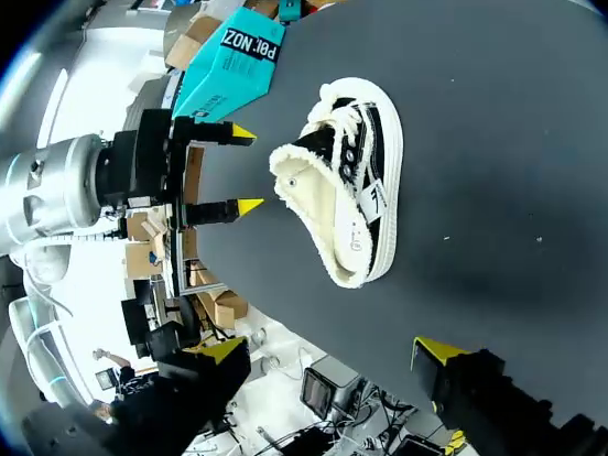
Query: What's the distance to the spot at (x=351, y=198) from the camera position?
Options: 0.200 meters | 0.342 meters | 0.117 meters
Result: 0.200 meters
Query: The spot at (x=307, y=198) further away than the spot at (x=180, y=271)?
Options: No | Yes
Result: No
Query: checking depth order, the spot at (x=376, y=213) or the spot at (x=362, y=330) nearer the camera?
Options: the spot at (x=362, y=330) | the spot at (x=376, y=213)
Result: the spot at (x=376, y=213)
Query: distance from camera to the spot at (x=319, y=210)?
Options: 0.275 meters | 0.600 meters
Result: 0.275 meters
Query: From the camera's point of view, is the spot at (x=291, y=303) more than 0.18 meters away?
Options: Yes | No
Result: Yes
